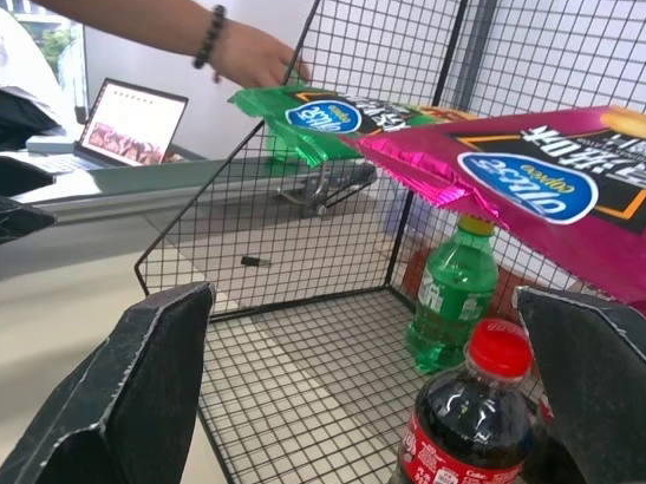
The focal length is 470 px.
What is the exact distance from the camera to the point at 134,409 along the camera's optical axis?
6.2 centimetres

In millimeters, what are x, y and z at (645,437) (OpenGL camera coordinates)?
(45, -27, -63)

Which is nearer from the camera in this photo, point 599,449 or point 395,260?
point 599,449

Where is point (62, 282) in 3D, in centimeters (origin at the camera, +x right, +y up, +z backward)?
(-26.4, -4.1, -47.1)

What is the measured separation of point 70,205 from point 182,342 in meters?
0.48

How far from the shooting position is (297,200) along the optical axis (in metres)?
0.70

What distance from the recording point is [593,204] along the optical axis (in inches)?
6.30

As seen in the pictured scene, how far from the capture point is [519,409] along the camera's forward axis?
230 mm

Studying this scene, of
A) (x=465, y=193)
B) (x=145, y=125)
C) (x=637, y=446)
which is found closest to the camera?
(x=637, y=446)

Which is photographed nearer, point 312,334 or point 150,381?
point 150,381

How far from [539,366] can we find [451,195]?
8.3cm

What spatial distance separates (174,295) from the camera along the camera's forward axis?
8.5 cm

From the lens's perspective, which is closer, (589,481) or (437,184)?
(589,481)

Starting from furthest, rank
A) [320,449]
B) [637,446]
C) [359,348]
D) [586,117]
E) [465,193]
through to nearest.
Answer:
[359,348] → [320,449] → [586,117] → [465,193] → [637,446]

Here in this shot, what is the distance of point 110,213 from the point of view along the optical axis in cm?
52.0

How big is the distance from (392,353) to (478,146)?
11.28 inches

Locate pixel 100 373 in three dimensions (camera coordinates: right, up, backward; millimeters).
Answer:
(-30, -18, -63)

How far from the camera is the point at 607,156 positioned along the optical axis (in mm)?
191

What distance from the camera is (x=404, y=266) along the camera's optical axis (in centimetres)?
56.3

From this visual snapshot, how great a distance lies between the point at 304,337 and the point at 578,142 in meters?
0.31

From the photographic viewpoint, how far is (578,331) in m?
0.08

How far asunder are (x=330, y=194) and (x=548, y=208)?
0.58 meters

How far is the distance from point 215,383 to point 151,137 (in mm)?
875
